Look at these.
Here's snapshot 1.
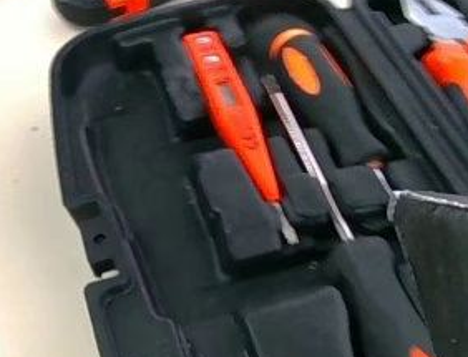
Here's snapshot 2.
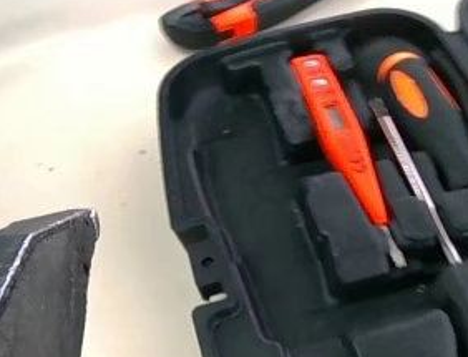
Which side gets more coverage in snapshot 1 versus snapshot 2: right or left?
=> right
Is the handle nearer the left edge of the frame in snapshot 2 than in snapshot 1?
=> no
